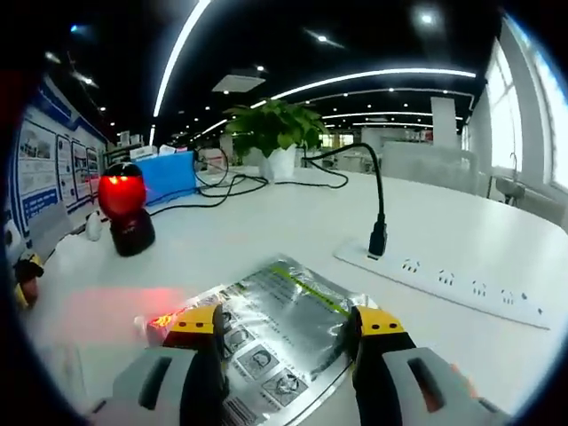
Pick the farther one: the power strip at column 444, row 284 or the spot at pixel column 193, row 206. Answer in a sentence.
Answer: Between the power strip at column 444, row 284 and the spot at pixel column 193, row 206, the greater distance from the camera belongs to the spot at pixel column 193, row 206.
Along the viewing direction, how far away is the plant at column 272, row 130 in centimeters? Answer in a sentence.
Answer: The plant at column 272, row 130 appears at a camera distance of 56.0 centimetres.
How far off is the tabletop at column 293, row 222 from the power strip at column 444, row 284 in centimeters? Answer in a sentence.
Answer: The actual distance between the power strip at column 444, row 284 and the tabletop at column 293, row 222 is close to 22.5 centimetres.
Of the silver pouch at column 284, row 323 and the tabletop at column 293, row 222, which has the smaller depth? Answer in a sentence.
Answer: Looking at the silver pouch at column 284, row 323 and the tabletop at column 293, row 222, the camera sits closer to the silver pouch.
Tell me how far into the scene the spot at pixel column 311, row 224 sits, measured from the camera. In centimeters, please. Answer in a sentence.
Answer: The distance from the camera to the spot at pixel column 311, row 224 comes out to 28.0 centimetres.
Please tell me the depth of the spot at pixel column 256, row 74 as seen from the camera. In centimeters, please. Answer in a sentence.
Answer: The spot at pixel column 256, row 74 has a depth from the camera of 298.1 centimetres.
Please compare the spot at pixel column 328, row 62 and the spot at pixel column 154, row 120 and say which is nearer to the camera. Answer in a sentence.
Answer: Checking the spot at pixel column 328, row 62 against the spot at pixel column 154, row 120, the one with less depth is the spot at pixel column 328, row 62.
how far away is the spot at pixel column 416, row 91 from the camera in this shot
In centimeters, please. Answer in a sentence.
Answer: Relative to the camera, the spot at pixel column 416, row 91 sits at a depth of 314.6 centimetres.
